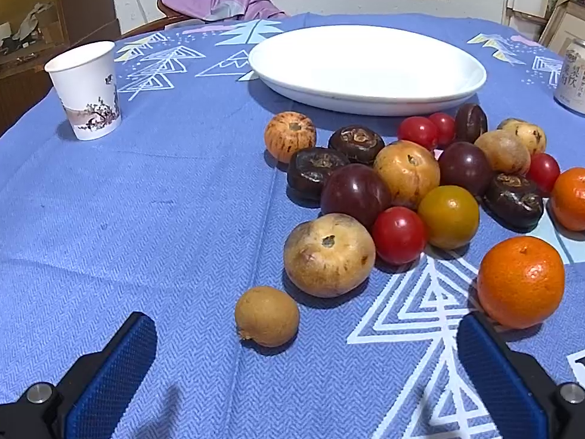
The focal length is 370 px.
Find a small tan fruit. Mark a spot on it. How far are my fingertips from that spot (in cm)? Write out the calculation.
Where the fingertips would meet: pixel (305, 309), depth ≈ 13.1 cm
Small tan fruit: pixel (265, 316), depth ≈ 15.2 cm
Forward = object depth − fingertip depth = 15.2 − 13.1 = 2.1 cm
Right of the fingertips ≈ -1.7 cm
Down from the fingertips ≈ 0.9 cm
Straight-line distance = √(forward² + right² + down²) = √(2.1² + (-1.7)² + 0.9²) = 2.8 cm
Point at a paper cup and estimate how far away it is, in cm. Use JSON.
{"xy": [85, 89], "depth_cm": 28.0}
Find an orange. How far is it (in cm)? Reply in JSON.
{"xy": [519, 282], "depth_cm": 14.5}
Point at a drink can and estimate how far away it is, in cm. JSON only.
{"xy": [579, 77], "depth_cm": 33.5}
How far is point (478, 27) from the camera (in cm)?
60.3
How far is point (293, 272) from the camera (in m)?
0.17
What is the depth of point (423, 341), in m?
0.16
